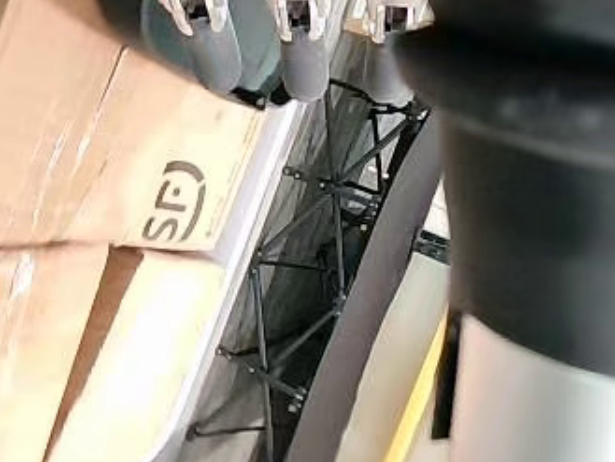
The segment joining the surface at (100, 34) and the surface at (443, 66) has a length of 34 cm.
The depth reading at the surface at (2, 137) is 33 cm.
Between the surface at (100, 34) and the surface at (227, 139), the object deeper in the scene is the surface at (227, 139).
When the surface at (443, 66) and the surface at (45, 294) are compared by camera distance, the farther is the surface at (45, 294).
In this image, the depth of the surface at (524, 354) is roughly 6 cm.
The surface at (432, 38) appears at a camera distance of 6 cm.
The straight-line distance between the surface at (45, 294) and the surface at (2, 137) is 13 cm.
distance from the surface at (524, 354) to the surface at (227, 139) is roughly 49 cm
